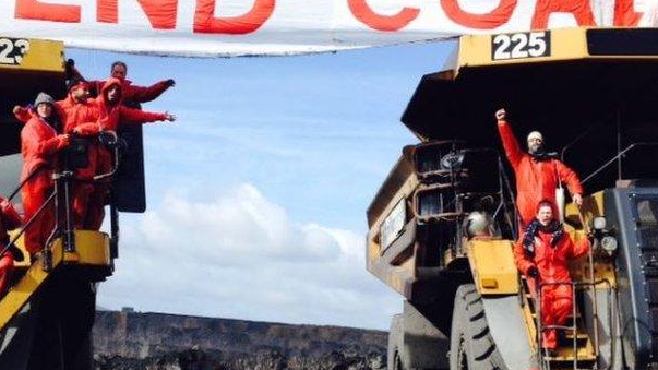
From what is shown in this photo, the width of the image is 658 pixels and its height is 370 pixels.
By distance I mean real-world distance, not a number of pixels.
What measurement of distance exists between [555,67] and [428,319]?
11.0ft

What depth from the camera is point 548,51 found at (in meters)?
9.47

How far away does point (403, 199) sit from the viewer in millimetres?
12085

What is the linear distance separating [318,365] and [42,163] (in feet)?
33.7

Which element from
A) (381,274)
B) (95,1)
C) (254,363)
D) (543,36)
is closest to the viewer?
(543,36)

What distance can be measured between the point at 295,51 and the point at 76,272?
3022mm

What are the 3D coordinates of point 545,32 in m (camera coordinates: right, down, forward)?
(1.34, -0.95, 9.52)

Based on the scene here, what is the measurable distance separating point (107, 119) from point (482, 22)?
10.3 ft

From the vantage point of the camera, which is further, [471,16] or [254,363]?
[254,363]

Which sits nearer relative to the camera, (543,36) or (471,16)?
(543,36)

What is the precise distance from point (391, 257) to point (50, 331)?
407cm

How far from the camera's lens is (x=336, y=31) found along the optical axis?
1171cm

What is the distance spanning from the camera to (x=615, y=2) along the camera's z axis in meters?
11.4

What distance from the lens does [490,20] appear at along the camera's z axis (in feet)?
37.9

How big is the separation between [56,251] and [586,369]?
10.7 ft

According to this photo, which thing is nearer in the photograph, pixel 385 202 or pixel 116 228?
pixel 116 228

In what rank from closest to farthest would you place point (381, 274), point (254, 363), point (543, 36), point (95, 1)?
point (543, 36)
point (95, 1)
point (381, 274)
point (254, 363)

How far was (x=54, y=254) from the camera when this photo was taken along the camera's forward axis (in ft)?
29.5

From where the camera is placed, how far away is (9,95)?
992 centimetres

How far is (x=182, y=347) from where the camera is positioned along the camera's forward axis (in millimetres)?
20784

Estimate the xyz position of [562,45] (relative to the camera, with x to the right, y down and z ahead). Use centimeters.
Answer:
(144, -86, 946)

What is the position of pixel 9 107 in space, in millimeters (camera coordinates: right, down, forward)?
(-2114, -513, 10034)

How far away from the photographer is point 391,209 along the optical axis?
43.0 ft
